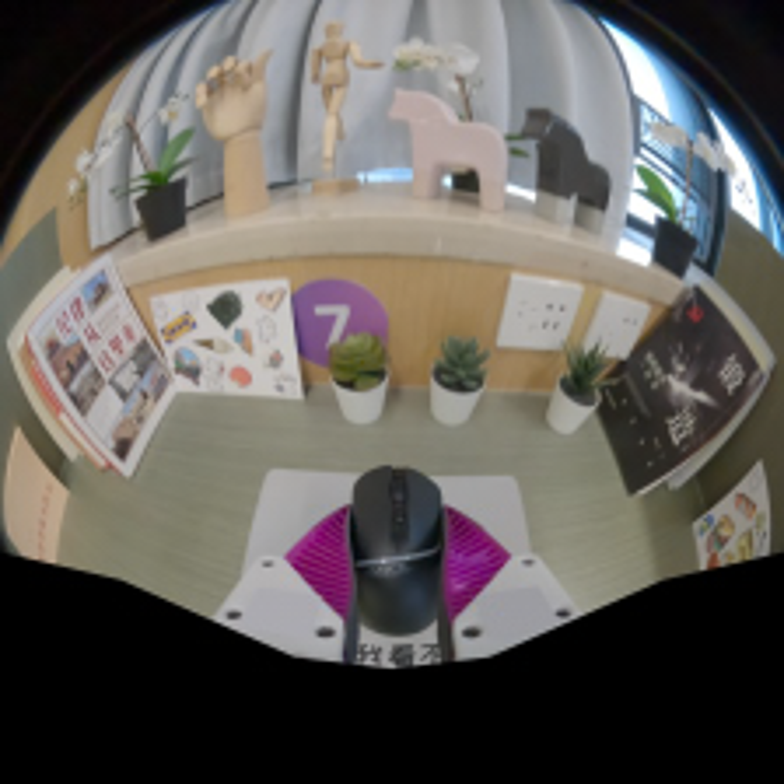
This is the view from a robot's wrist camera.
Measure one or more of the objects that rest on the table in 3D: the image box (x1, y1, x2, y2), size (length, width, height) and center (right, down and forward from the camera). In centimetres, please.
1. potted succulent: [329, 332, 388, 424]; [5.7, 3.7, 9.1]; [-3.3, -0.5, 31.5] cm
2. potted succulent: [430, 336, 490, 427]; [5.4, 3.6, 9.4]; [6.7, -0.2, 31.4] cm

